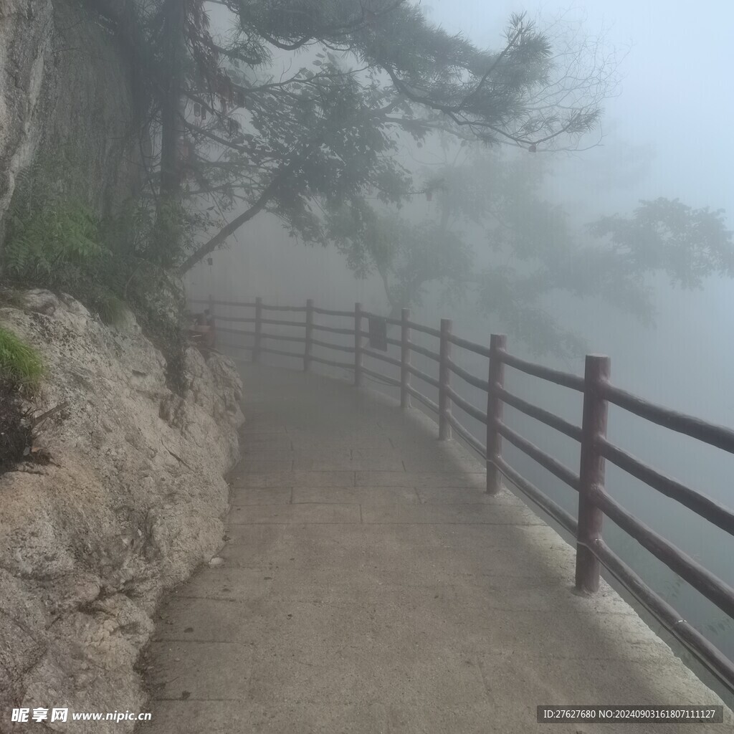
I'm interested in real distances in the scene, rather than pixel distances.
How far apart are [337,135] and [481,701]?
7312 mm

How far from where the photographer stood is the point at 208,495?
3.99 metres

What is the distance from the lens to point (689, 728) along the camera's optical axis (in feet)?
7.19

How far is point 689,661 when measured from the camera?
23.7 feet

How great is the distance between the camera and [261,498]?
14.6ft

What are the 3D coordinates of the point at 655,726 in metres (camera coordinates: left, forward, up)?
(-1.02, 2.21, -1.27)

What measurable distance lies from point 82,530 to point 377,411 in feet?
16.9

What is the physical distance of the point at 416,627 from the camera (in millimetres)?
2789

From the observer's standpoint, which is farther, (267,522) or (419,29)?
(419,29)

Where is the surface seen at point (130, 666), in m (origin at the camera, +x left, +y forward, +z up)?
(0.90, 2.38, -1.14)

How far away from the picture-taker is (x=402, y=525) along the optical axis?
401 centimetres

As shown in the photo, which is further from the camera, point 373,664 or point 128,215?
point 128,215

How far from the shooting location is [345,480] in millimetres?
4871

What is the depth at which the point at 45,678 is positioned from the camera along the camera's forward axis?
76.7 inches

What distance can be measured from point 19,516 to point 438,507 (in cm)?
279

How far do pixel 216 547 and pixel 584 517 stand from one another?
6.64ft

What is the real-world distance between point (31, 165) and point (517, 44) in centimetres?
505

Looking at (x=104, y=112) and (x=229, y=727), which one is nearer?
(x=229, y=727)

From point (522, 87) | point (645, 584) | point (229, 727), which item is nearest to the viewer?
point (229, 727)

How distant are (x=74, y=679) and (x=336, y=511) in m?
2.28

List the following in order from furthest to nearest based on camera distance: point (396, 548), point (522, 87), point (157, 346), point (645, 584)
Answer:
point (522, 87) → point (157, 346) → point (396, 548) → point (645, 584)

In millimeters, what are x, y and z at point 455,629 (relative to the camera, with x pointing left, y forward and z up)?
(-395, 2781, -1172)

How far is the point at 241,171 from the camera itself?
29.4 feet
